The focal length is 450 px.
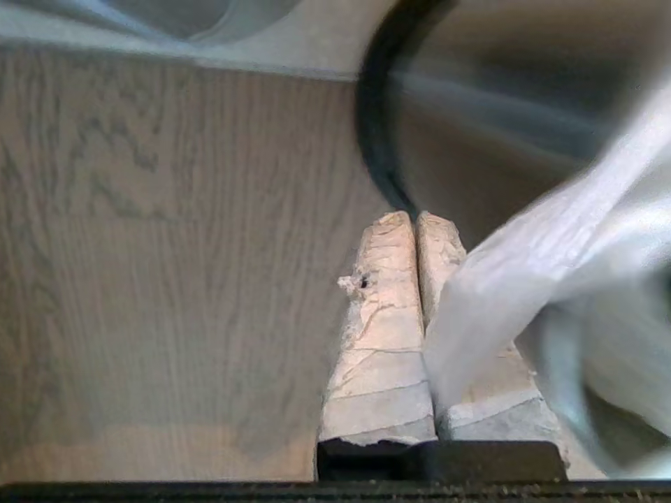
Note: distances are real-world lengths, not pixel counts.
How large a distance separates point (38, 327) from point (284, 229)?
9.47 inches

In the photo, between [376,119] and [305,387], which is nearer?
[376,119]

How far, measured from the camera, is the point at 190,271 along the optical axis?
0.43 meters

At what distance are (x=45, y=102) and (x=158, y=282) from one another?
0.549 feet

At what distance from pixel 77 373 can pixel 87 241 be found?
0.14 metres

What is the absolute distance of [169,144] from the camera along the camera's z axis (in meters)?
0.38

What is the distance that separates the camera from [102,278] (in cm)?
41.8

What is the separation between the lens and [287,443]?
51.6 cm

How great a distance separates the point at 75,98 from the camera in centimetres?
35.9

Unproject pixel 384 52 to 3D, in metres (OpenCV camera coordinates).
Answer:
(0.040, -0.164, 0.368)

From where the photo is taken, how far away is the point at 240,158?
1.286 feet

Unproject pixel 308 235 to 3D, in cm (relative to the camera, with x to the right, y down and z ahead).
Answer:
(-2.4, -1.4, 42.6)

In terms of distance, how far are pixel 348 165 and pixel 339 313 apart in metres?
0.15

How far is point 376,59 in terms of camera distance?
371mm

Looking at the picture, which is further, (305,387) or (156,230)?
(305,387)

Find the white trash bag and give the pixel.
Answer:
(595,223)

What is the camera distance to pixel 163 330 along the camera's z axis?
44.7cm
